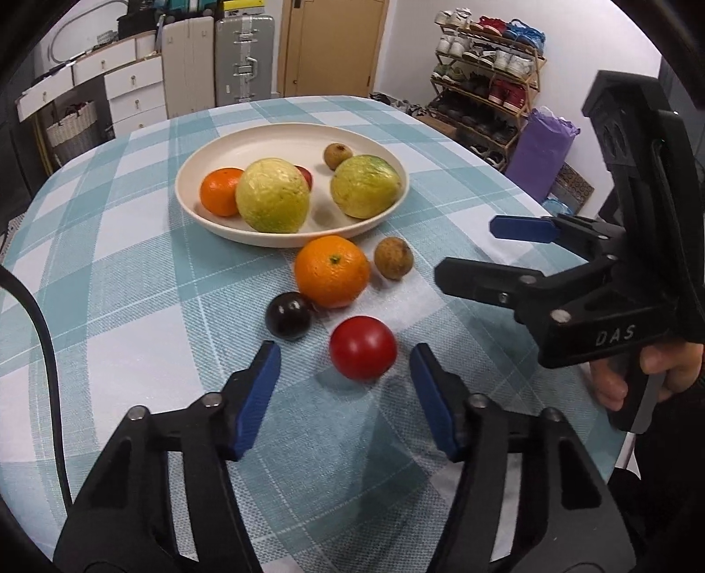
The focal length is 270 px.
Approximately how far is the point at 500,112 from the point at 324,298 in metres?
2.122

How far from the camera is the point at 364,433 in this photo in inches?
5.10

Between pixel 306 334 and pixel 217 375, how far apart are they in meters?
0.061

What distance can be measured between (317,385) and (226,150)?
10.92 inches

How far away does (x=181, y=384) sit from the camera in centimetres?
12.9

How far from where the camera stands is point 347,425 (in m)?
0.131

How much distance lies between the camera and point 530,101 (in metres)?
1.209

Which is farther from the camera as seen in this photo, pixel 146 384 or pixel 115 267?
pixel 115 267

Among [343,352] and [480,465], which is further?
[343,352]

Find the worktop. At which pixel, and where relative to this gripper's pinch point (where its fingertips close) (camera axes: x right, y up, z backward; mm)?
(132, 273), offset (-173, 36, -40)

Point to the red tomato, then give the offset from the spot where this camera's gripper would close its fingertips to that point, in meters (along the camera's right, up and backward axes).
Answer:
[362,347], offset (0.009, -0.001, -0.003)

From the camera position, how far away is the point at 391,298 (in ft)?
0.626

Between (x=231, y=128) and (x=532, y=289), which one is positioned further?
(x=231, y=128)

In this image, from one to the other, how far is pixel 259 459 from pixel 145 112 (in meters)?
2.283

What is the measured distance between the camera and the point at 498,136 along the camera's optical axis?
1474 mm

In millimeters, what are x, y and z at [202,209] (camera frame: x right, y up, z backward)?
(-129, 60, -215)

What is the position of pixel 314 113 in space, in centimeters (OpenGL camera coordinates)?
(-5.6, 29.7, -42.9)

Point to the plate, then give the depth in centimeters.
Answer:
[282,137], 31.3 centimeters

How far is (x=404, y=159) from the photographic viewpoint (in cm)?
33.8

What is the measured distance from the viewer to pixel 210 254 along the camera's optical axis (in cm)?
19.5
